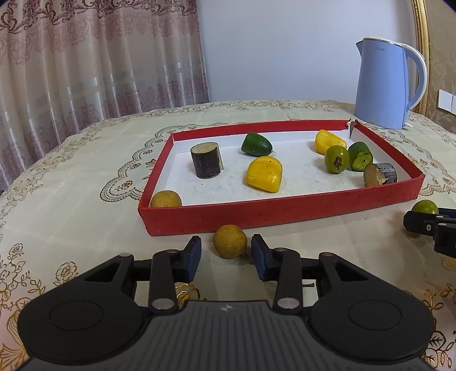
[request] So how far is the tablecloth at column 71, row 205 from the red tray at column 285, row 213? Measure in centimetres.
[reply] 27.1 centimetres
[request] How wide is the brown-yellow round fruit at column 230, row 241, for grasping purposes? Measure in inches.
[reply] 1.0 inches
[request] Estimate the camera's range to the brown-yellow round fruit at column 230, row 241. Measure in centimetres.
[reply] 14.5 centimetres
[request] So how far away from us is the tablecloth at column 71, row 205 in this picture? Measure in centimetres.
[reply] 23.8 centimetres
